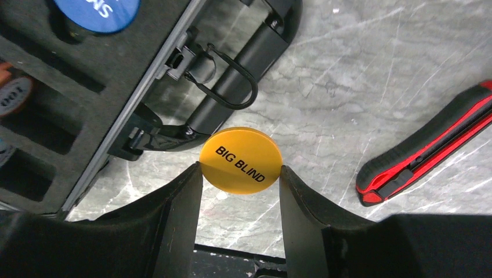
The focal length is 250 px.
Estimate the yellow disc seen at (239, 154)'s real width, not how big it looks in the image. -> 4.7 centimeters.
Calculate the distance from the blue disc seen at (103, 15) to the yellow disc seen at (239, 154). -> 10.6 centimeters.
